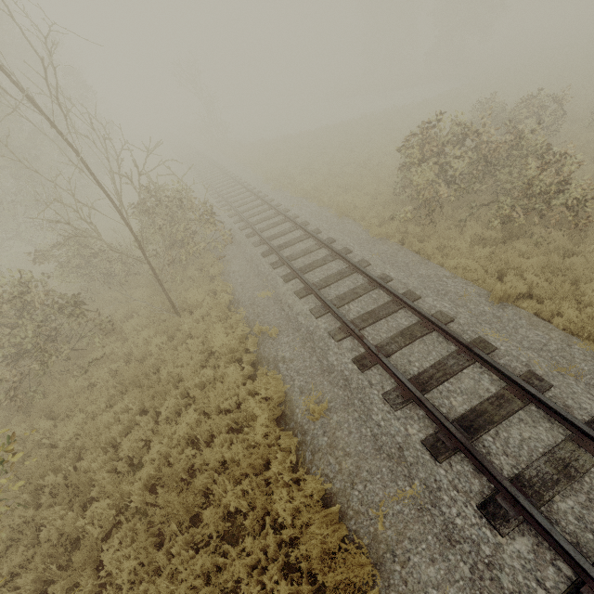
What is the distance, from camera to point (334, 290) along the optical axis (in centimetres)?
858

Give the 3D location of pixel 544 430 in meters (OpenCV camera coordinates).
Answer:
(3.89, 2.10, 4.67)

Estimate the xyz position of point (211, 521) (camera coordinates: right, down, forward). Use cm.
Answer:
(-146, 381, 504)

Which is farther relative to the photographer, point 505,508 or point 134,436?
point 134,436

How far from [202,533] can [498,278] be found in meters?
9.22

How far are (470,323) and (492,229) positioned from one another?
14.0 ft

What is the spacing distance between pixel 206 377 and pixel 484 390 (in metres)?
6.23

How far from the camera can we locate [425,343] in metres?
6.43

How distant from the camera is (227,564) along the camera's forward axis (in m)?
4.59

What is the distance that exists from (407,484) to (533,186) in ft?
27.9

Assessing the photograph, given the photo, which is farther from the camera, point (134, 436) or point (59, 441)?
point (59, 441)

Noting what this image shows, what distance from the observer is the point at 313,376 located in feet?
21.7

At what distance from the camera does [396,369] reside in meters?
5.83

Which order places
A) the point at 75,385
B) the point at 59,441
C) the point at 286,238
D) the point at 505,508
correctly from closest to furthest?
1. the point at 505,508
2. the point at 59,441
3. the point at 75,385
4. the point at 286,238

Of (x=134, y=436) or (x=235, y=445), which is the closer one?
(x=235, y=445)

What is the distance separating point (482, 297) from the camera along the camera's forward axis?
24.0 feet

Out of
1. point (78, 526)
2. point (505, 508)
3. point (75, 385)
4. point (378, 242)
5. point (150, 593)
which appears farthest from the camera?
point (378, 242)

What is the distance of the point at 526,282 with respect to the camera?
7574 millimetres

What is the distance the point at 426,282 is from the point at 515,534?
18.3ft

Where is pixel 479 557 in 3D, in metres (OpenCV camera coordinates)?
(2.33, 3.33, 3.80)
